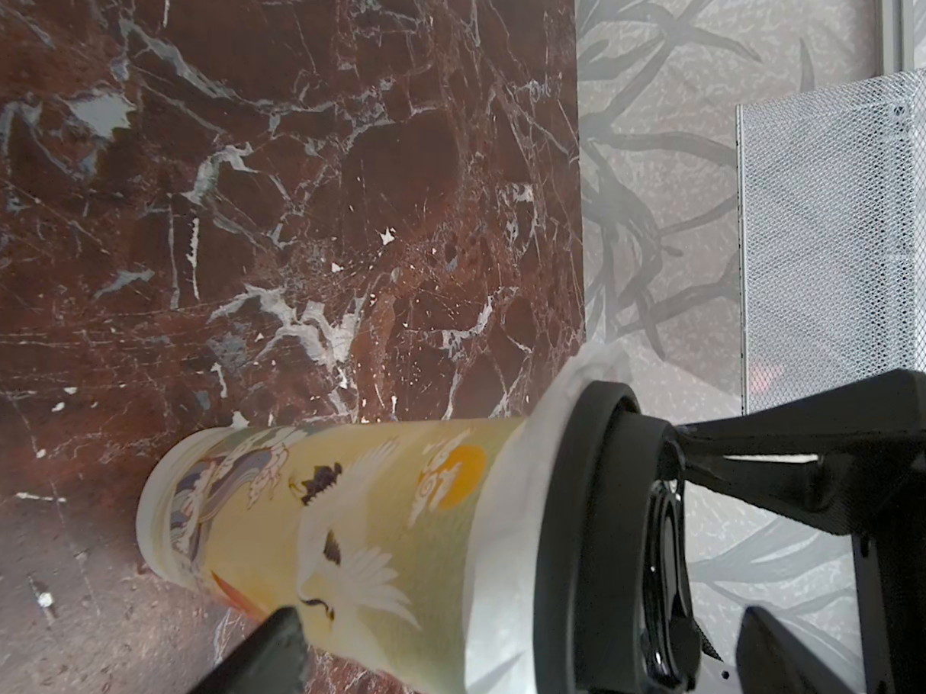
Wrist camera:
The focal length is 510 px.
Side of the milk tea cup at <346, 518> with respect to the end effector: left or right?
left
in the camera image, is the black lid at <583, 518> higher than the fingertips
yes
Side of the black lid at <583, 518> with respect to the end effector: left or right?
right
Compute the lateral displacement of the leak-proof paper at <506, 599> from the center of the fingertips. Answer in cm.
0.3 to the left
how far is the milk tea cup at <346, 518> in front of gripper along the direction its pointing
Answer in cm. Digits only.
4.5
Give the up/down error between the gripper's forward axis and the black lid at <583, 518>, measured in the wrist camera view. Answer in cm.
0.3 up
